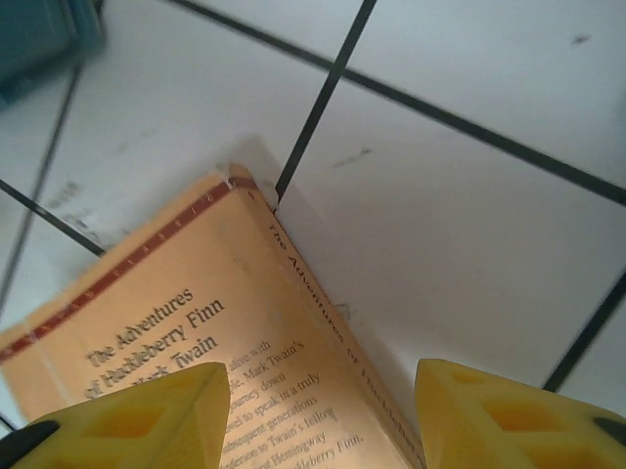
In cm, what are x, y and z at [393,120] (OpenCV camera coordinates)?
(2.5, -3.6, 11.7)

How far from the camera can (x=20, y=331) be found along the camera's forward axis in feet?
0.433

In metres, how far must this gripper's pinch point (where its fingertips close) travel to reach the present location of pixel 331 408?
0.020

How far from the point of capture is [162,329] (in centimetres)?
12.0

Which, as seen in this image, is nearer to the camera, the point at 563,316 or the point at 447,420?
the point at 447,420

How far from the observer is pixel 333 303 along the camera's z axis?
0.415ft

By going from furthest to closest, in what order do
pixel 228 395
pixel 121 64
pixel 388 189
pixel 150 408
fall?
pixel 121 64 → pixel 388 189 → pixel 228 395 → pixel 150 408

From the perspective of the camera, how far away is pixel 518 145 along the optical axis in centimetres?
10.7

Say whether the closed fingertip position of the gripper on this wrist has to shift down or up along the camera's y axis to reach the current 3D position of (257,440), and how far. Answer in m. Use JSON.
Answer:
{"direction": "down", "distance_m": 0.025}

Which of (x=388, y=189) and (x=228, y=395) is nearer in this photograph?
(x=228, y=395)

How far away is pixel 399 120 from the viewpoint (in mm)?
116

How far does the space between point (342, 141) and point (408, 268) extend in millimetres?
45

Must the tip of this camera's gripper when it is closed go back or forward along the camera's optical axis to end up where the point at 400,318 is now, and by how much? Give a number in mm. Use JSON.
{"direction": "forward", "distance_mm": 27}

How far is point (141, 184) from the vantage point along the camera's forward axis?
0.146 m

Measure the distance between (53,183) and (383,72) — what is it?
14.0cm

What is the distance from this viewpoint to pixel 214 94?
5.30 inches

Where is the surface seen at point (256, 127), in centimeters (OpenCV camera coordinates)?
(-1.9, -3.8, 13.1)

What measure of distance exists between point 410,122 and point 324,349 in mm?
71

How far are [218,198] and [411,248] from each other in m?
0.060

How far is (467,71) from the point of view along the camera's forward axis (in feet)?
0.360

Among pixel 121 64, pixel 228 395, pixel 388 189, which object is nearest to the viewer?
pixel 228 395

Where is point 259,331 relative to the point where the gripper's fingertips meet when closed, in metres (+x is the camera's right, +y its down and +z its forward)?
(-0.017, -0.007, 0.019)

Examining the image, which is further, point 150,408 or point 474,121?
point 474,121

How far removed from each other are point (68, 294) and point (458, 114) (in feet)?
0.451

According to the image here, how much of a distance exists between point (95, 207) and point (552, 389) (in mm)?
171

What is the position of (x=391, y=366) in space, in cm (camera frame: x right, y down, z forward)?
(2.5, 4.1, 12.2)

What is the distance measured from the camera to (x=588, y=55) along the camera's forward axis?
0.330 ft
